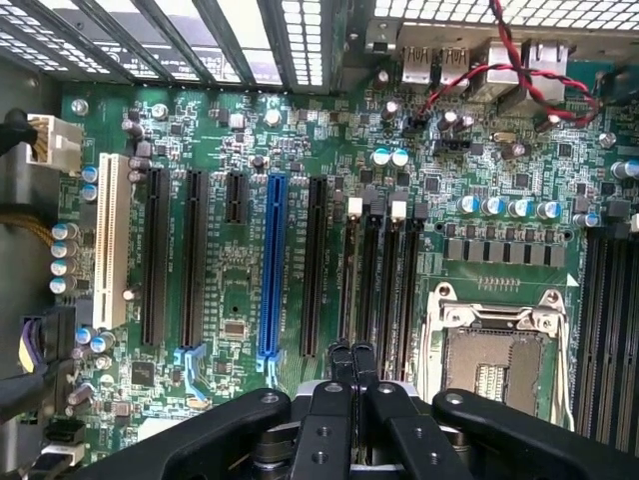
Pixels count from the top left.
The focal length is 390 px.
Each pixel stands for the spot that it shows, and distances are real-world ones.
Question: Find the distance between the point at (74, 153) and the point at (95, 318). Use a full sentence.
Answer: The actual distance between the point at (74, 153) and the point at (95, 318) is close to 3.3 in.

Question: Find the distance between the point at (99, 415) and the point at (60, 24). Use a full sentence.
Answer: The actual distance between the point at (99, 415) and the point at (60, 24) is close to 7.3 in.

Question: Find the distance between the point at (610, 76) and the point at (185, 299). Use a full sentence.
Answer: The actual distance between the point at (610, 76) and the point at (185, 299) is close to 9.4 in.

